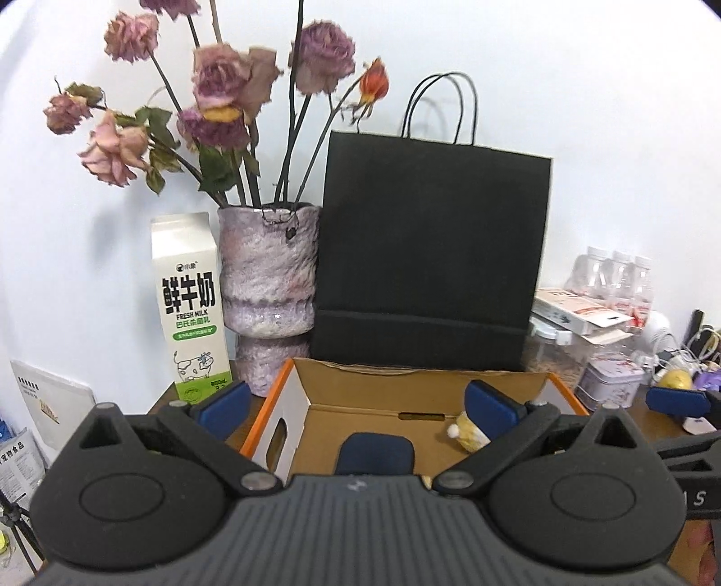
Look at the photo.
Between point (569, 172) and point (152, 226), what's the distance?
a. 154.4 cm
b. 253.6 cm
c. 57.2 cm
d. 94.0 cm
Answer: c
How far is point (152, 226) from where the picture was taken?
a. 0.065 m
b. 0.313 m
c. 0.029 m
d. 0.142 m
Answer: b
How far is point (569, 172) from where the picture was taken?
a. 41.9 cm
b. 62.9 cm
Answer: a
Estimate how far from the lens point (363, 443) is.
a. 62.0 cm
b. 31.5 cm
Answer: b
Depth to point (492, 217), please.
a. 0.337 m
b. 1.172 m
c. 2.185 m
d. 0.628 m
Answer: a
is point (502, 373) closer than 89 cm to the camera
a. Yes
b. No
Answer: a
